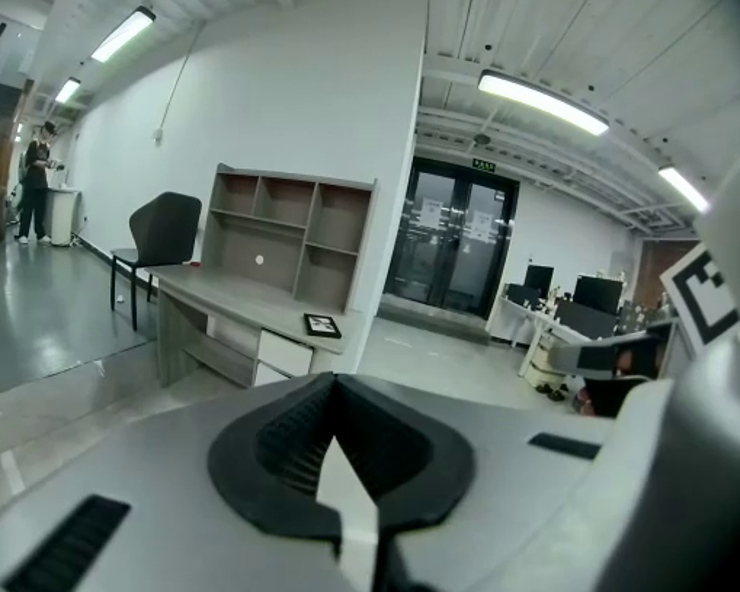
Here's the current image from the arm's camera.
sensor-to-spot at pixel (250, 144) distance (metres):
0.9
depth of the spot at pixel (448, 390) (metres):
1.9
viewer distance to the spot at pixel (457, 147) (metres):
2.9
3D distance between the spot at pixel (333, 333) and the spot at pixel (448, 390) (metres):
1.7
depth at the spot at pixel (287, 170) (metres):
1.0
line length the spot at pixel (250, 144) to the spot at pixel (509, 120) (metres):
2.9
the spot at pixel (333, 333) depth (from camera) (metres):
0.7
range to the spot at pixel (413, 272) (metres):
3.8
